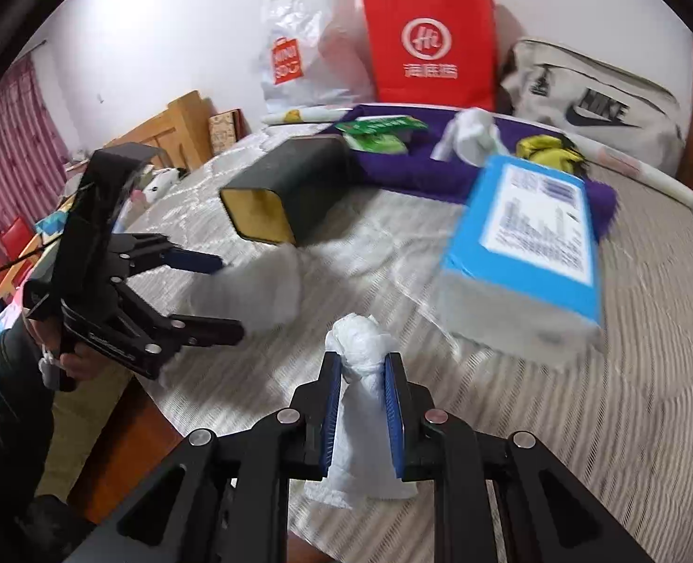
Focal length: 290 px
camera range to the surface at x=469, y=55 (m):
0.347
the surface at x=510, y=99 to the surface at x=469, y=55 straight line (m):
0.113
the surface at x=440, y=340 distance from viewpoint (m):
0.172
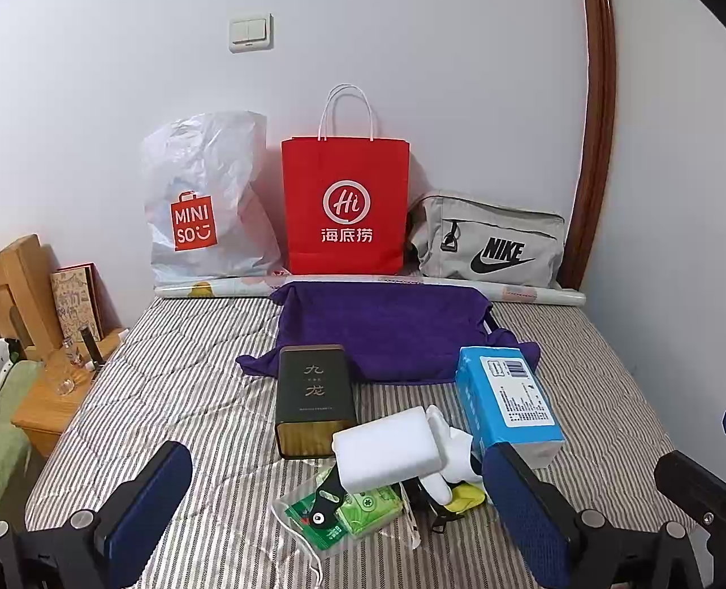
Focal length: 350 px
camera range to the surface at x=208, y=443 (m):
0.337
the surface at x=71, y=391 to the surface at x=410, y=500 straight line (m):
0.781
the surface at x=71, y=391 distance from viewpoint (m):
0.570
